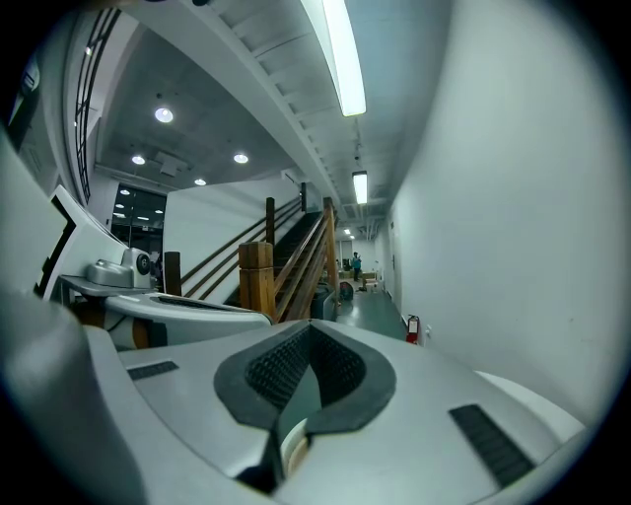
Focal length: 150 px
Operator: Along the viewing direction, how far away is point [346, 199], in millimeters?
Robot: around 3407 millimeters
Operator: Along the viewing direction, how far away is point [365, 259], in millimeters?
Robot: around 5291 millimeters
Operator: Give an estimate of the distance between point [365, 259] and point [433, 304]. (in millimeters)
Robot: around 4278 millimeters
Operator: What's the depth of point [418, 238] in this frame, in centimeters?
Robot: around 150.0 centimeters
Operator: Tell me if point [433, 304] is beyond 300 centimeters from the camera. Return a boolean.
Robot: false
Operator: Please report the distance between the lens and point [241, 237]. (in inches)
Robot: around 100.6 inches
